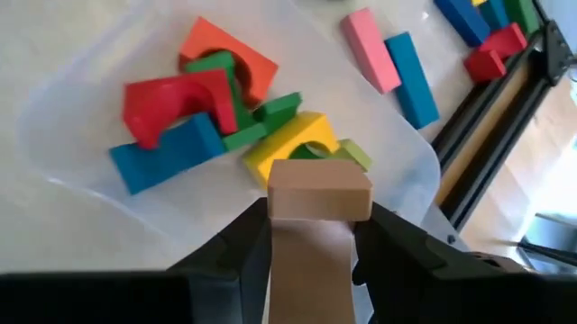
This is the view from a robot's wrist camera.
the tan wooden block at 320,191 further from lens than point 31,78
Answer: no
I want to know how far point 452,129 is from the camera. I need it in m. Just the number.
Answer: 0.299
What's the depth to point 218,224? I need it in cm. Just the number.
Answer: 21.9
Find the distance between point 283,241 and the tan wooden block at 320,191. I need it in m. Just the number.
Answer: 0.021
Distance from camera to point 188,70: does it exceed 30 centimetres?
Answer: no
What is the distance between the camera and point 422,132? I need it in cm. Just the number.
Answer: 29.7
